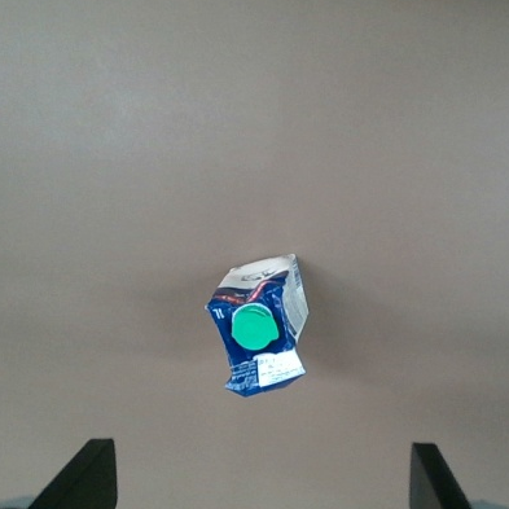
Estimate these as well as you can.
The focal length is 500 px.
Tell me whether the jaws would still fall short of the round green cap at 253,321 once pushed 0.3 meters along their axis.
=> Nope
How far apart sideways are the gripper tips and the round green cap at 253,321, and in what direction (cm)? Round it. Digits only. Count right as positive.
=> -2
